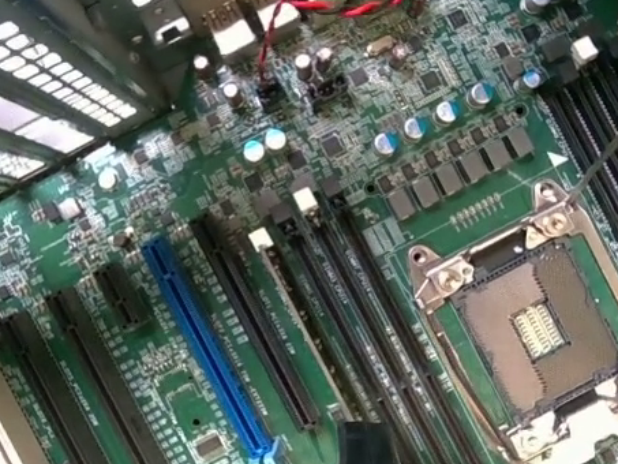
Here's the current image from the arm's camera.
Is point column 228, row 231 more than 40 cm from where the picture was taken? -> No
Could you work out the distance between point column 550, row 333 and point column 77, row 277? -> 18.7 cm
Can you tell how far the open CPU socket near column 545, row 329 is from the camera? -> 20.8 cm
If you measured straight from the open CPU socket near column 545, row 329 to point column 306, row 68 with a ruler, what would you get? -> 13.7 cm
